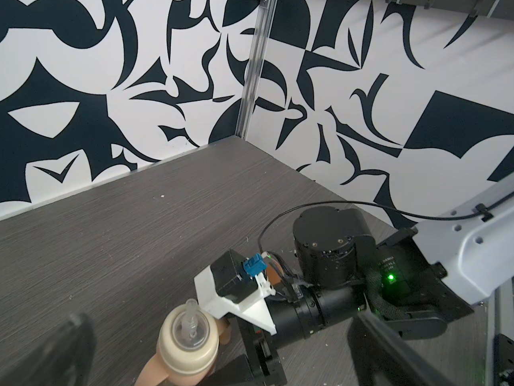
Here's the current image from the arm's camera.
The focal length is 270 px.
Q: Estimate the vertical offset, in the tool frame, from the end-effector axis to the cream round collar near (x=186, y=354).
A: down by 15.9 cm
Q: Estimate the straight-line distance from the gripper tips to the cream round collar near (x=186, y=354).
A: 18.3 cm
